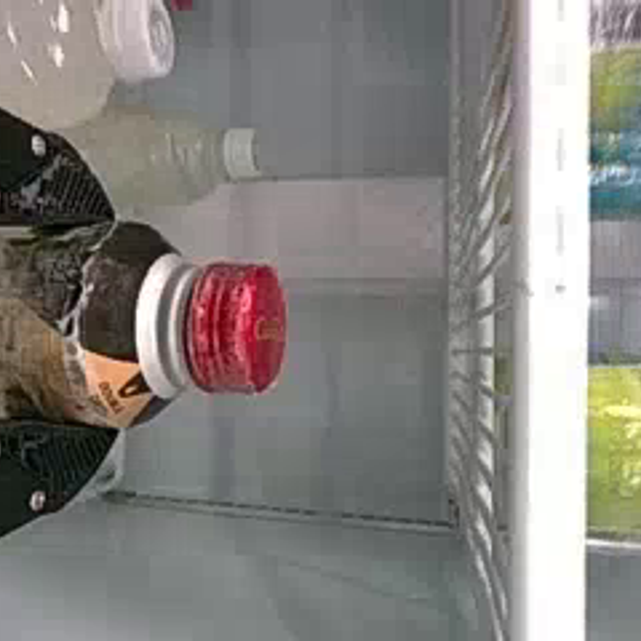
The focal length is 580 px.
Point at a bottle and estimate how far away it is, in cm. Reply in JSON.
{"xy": [62, 327], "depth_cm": 15.5}
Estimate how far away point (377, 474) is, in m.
0.46
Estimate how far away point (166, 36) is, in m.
0.23
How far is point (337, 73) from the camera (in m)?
0.50
